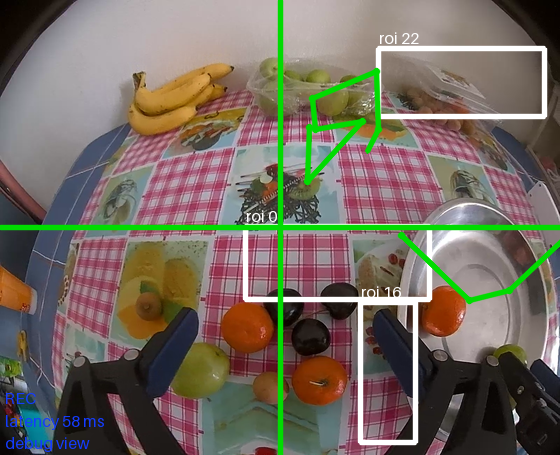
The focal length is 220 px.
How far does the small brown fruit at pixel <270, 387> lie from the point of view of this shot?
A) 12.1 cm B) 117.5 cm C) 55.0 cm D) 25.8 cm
A) 12.1 cm
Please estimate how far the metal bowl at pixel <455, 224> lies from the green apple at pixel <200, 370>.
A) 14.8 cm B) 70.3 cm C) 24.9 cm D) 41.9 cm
C) 24.9 cm
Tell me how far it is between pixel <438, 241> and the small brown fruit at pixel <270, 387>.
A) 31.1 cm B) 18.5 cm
B) 18.5 cm
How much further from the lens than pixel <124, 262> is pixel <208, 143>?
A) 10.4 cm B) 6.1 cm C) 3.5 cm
B) 6.1 cm
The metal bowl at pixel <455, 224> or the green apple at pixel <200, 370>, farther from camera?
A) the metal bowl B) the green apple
A) the metal bowl
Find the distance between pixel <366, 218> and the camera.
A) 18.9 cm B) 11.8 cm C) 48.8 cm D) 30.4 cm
A) 18.9 cm
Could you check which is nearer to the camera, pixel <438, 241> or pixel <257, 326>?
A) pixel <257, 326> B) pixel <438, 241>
A) pixel <257, 326>
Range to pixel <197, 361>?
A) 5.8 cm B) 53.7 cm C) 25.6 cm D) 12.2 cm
D) 12.2 cm
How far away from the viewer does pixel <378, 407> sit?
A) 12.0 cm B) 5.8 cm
A) 12.0 cm
